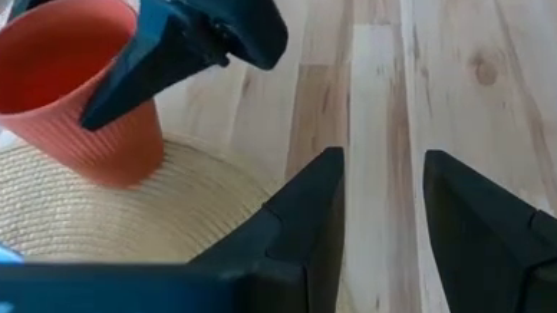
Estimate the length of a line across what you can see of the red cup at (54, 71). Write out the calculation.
Actual size ~ 9.5 cm
Opposite edges: (40, 5), (75, 170)
Apparent size = sqrt((75 - 40)**2 + (170 - 5)**2) = 169 px
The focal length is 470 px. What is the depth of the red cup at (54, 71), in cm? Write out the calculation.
Distance = focal length * actual size / apparent size = 470 * 9.5 / 169 = 26.4 cm
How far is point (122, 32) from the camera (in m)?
0.27
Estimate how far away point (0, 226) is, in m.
0.30
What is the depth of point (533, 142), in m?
0.34
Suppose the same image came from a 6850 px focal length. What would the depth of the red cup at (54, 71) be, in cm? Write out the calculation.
Distance = focal length * actual size / apparent size = 6850 * 9.5 / 169 = 385.1 cm
